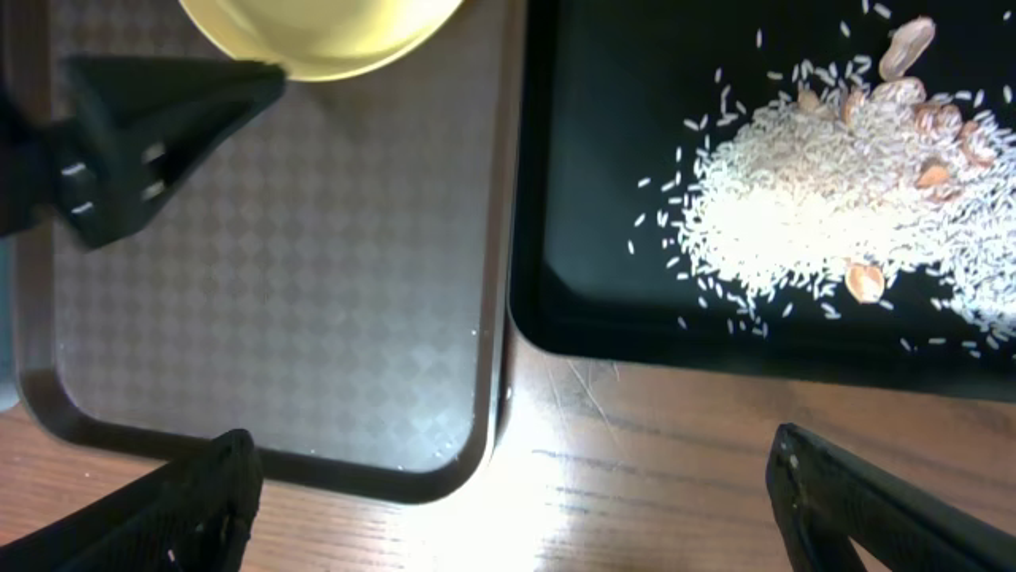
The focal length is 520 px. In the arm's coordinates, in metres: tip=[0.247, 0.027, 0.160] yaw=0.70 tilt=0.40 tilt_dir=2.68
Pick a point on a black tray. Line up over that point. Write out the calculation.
Black tray: at (588, 302)
Going straight down, the gripper lands at: (557, 339)
Gap right in the picture ≈ 0.014 m
Gap up in the picture ≈ 0.015 m
Picture right, in the arm's axes = (cos(yaw), sin(yaw)) = (cos(0.70), sin(0.70)) = (0.765, 0.644)
Picture up, in the arm's axes = (-sin(yaw), cos(yaw)) = (-0.644, 0.765)
Move = gap right * picture right + gap up * picture up = 0.014 * (0.765, 0.644) + 0.015 * (-0.644, 0.765) = (0.001, 0.020) m
New position = tip + move = (0.247, 0.027) + (0.001, 0.020) = (0.248, 0.047) m
Length of the move = sqrt(0.001^2 + 0.020^2) = 0.02002 m
Already lined up (within 0.02 m)? 0.02002 >= 0.02, so no
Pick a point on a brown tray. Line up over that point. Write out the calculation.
Brown tray: at (272, 320)
Going straight down, the gripper lands at: (557, 339)
Gap right in the picture ≈ -0.163 m
Gap up in the picture ≈ 0.000 m
Picture right, in the arm's axes = (cos(yaw), sin(yaw)) = (cos(0.70), sin(0.70)) = (0.765, 0.644)
Picture up, in the arm's axes = (-sin(yaw), cos(yaw)) = (-0.644, 0.765)
Move = gap right * picture right + gap up * picture up = -0.163 * (0.765, 0.644) + 0.000 * (-0.644, 0.765) = (-0.125, -0.105) m
New position = tip + move = (0.247, 0.027) + (-0.125, -0.105) = (0.122, -0.078) m
Length of the move = sqrt((-0.125)^2 + (-0.105)^2) = 0.163 m
Already lined up (within 0.02 m)? 0.163 >= 0.02, so no
